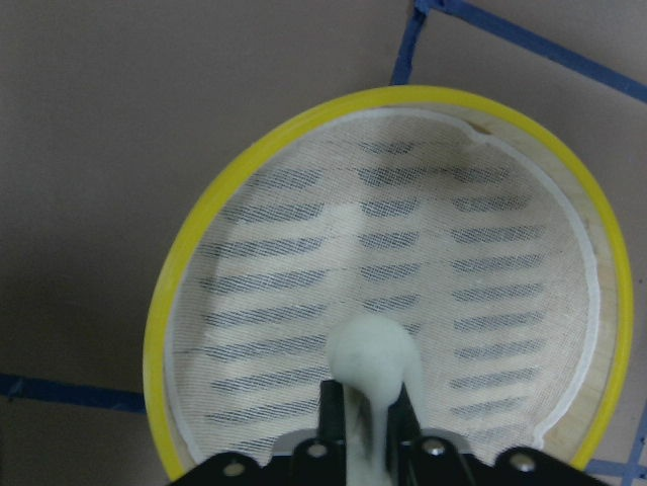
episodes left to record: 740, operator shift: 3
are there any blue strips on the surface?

yes, there are

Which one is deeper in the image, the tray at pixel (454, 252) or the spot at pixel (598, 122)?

The spot at pixel (598, 122)

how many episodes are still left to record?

there are 740 episodes left to record.

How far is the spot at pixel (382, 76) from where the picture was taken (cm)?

Approx. 24.0cm

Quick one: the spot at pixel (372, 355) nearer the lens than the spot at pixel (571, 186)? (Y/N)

Y

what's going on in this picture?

a black gripper is holding a smooth, rounded white thing over a round, yellow-rimmed container lined with pale mesh cloth, on a grey surface with blue lines.

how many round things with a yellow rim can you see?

just one

